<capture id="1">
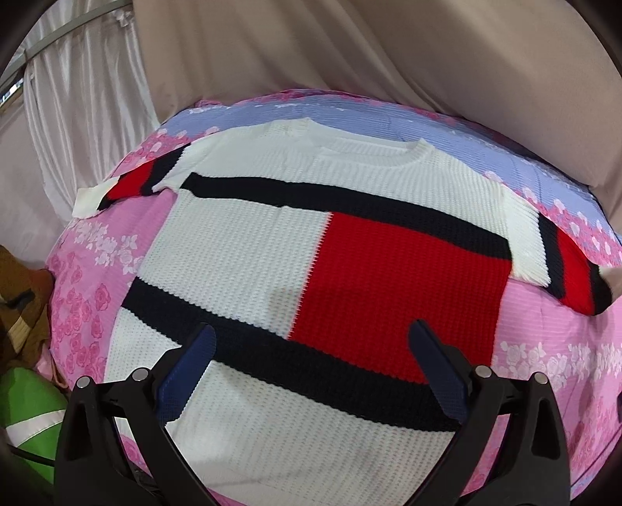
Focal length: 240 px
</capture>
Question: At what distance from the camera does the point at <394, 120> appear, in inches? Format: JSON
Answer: {"result_in": 16.6}

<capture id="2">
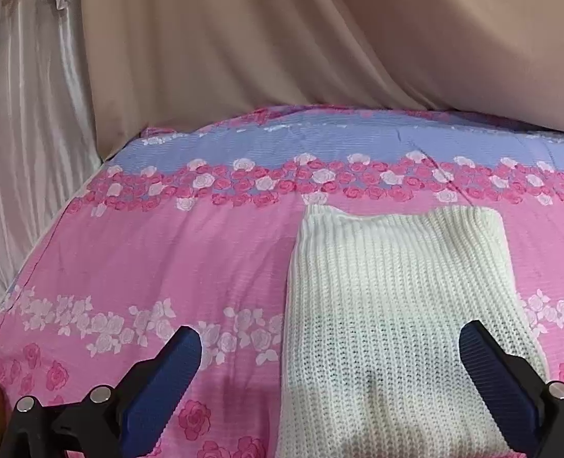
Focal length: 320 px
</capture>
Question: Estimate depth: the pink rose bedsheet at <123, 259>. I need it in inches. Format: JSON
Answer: {"result_in": 15.7}

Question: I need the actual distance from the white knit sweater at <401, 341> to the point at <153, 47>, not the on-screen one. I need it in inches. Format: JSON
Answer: {"result_in": 27.6}

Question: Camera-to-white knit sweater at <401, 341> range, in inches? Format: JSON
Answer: {"result_in": 8.4}

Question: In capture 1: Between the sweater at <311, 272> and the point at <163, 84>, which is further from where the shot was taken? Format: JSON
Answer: {"result": "point at <163, 84>"}

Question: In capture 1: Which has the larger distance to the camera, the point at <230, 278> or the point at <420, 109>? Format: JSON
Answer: {"result": "point at <420, 109>"}

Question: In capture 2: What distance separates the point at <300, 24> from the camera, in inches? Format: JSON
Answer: {"result_in": 21.3}

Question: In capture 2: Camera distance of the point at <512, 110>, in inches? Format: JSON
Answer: {"result_in": 21.8}

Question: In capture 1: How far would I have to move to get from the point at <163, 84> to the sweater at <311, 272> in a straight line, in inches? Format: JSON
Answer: {"result_in": 25.3}

